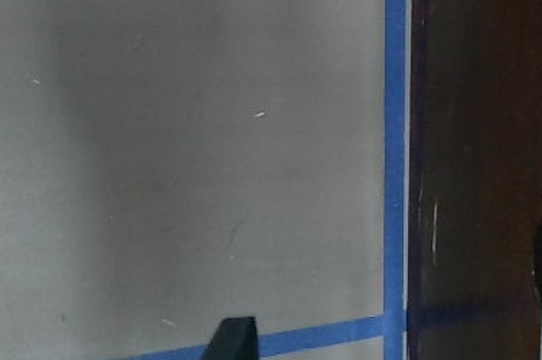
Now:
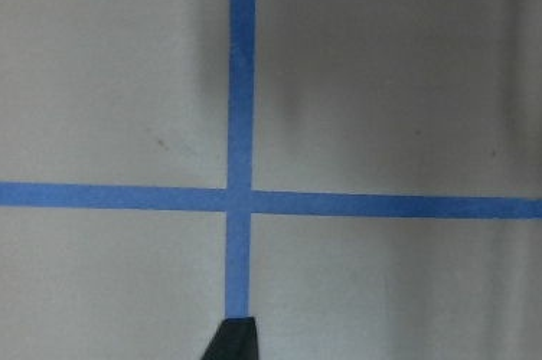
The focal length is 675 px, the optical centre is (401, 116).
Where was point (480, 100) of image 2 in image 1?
[59, 260]
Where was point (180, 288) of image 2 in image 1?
out of view
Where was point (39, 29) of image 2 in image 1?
out of view
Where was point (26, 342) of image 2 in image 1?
out of view
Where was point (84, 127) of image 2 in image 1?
out of view
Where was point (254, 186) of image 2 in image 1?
out of view
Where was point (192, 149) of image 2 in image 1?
out of view
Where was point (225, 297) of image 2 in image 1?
out of view
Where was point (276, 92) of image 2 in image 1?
out of view
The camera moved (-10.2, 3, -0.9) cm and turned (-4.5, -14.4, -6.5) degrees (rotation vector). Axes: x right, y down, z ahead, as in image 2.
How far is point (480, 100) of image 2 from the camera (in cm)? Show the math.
Same point in image 1: (59, 260)
Lens distortion: small
Without the rotation = (59, 260) rotated by (4.5, 14.4, 6.5) degrees = (245, 169)
Shift in x = 245 − 480 = -235 px
Pixels from centre = 245 − 401 = -156 px
Depth = (focal length × move right − pixels from centre × move ahead) / shift = (675 × (-10.2) − (-156) × (-0.9)) / (-235) = (-6885 − 140.4) / (-235) = -7025.4 / (-235) = 29.9 cm
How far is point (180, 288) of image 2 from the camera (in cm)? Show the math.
Same point in image 1: out of view, so can't triangulate
Depth ≈ 28.9 cm
